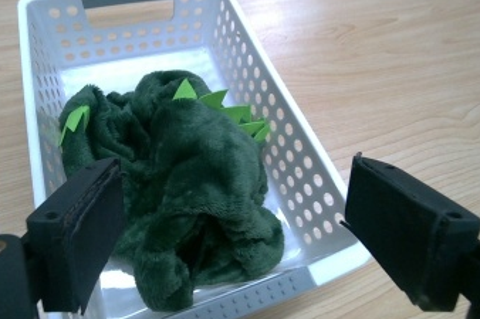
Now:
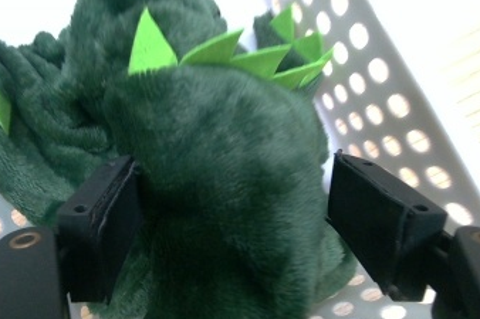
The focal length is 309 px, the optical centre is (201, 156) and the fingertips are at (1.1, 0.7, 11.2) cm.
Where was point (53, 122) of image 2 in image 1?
[108, 134]
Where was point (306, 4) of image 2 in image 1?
[257, 104]
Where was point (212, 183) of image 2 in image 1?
[207, 140]
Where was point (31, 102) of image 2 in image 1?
[102, 119]
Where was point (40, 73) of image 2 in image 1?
[111, 107]
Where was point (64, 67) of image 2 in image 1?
[125, 107]
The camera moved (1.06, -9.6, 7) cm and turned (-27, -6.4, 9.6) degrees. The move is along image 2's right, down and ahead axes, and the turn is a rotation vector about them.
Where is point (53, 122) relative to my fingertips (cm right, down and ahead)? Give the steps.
Match in image 1: (108, 134)
Lens distortion: small
Without the rotation = (108, 134) rotated by (27, 6.4, -9.6) degrees = (118, -10)
Parallax in y = -10 - 122 = -132 px
Pixels from centre = -10 - 156 = -166 px
Depth = (focal length × move down - pixels from centre × move ahead) / parallax = (309 × (-9.6) - (-166) × 7) / (-132) = (-2966.4 - (-1162)) / (-132) = -1804.4 / (-132) = 13.7 cm
Right of the camera = (x - centre x) × depth / focal length = (53 - 201) × 13.7 / 309 = -6.6 cm
Down from the camera = (y - centre y) × depth / focal length = (122 - 156) × 13.7 / 309 = -1.5 cm
Offset = (right, down, depth) - fingertips = (-6.6, -1.5, 13.7) - (1.1, 0.7, 11.2) = (-7.7, -2.2, 2.5) cm
Would the fingertips close on that exact spot? no
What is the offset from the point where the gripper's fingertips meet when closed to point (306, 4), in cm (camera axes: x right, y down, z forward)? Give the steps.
Match in image 1: (257, 104)
Lens distortion: small
Without the rotation = (257, 104) rotated by (27, 6.4, -9.6) degrees = (286, -93)
Parallax in y = -93 - 4 = -97 px
Pixels from centre = -93 - 156 = -249 px
Depth = (focal length × move down - pixels from centre × move ahead) / parallax = (309 × (-9.6) - (-249) × 7) / (-97) = (-2966.4 - (-1743)) / (-97) = -1223.4 / (-97) = 12.6 cm
Right of the camera = (x - centre x) × depth / focal length = (306 - 201) × 12.6 / 309 = 4.3 cm
Down from the camera = (y - centre y) × depth / focal length = (4 - 156) × 12.6 / 309 = -6.2 cm
Offset = (right, down, depth) - fingertips = (4.3, -6.2, 12.6) - (1.1, 0.7, 11.2) = (3.2, -6.9, 1.4) cm
Would the fingertips close on that exact spot? no
